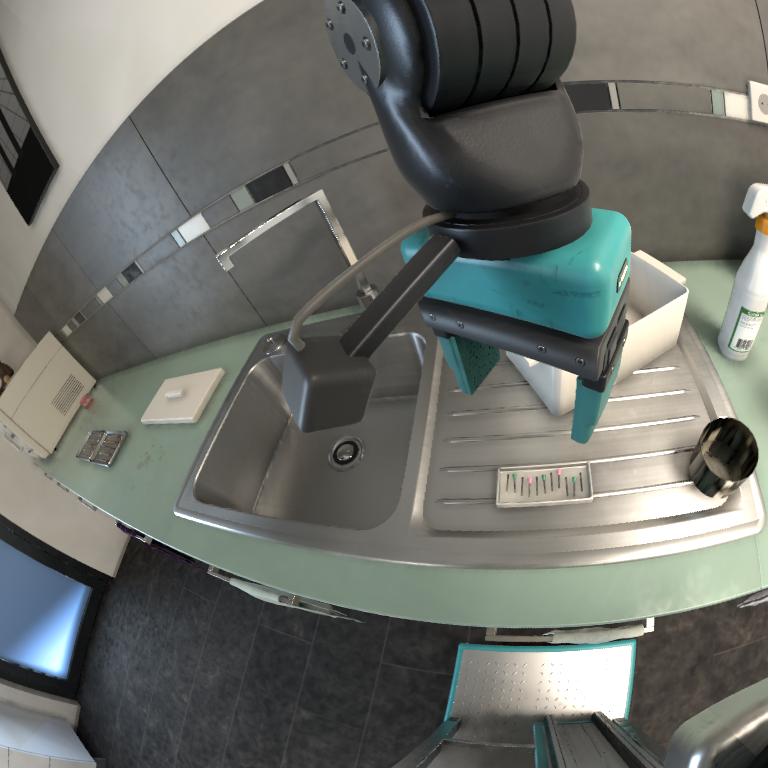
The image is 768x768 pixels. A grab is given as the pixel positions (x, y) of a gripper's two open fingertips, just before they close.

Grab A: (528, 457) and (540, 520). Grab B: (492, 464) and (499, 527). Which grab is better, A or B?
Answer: A

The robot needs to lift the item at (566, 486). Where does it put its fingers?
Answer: [[543, 460], [545, 515]]

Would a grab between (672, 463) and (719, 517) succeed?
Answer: No

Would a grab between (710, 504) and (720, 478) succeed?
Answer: Yes

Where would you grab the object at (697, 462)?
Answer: [[682, 453], [729, 505]]

